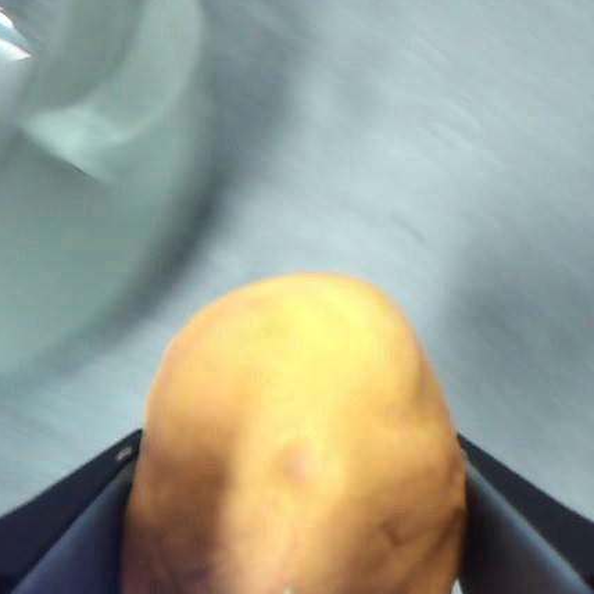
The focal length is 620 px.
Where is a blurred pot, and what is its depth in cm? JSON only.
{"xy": [47, 244], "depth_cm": 22.4}
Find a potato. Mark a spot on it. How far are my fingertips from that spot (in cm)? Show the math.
Where the fingertips would meet: pixel (293, 446), depth ~ 13.4 cm
Potato: pixel (297, 439), depth ~ 8.7 cm
Forward = object depth - fingertip depth = 8.7 - 13.4 = -4.7 cm
Right of the fingertips ~ 0.1 cm
Down from the fingertips ~ -1.0 cm
Straight-line distance = sqrt(forward**2 + right**2 + down**2) = sqrt((-4.7)**2 + 0.1**2 + (-1.0)**2) = 4.8 cm
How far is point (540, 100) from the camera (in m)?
0.292
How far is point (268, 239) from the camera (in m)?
0.307
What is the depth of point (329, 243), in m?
0.300
